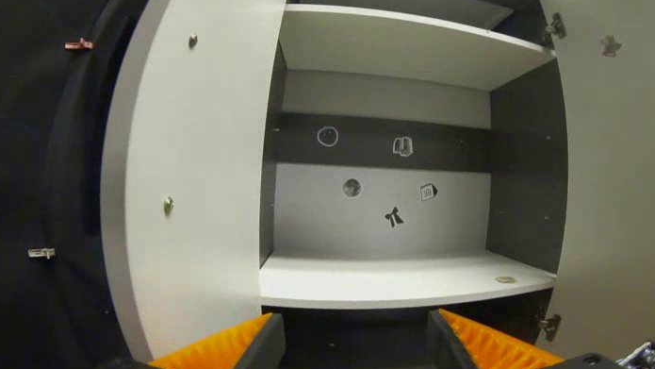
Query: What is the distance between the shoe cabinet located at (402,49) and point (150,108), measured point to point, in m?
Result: 0.498 m
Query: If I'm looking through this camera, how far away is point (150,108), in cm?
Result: 11.8 cm
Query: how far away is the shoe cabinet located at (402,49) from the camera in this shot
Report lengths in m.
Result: 0.493 m
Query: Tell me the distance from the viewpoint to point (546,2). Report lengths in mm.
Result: 361 mm
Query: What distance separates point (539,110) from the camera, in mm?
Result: 455 mm
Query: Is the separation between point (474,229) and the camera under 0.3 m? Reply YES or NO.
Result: NO
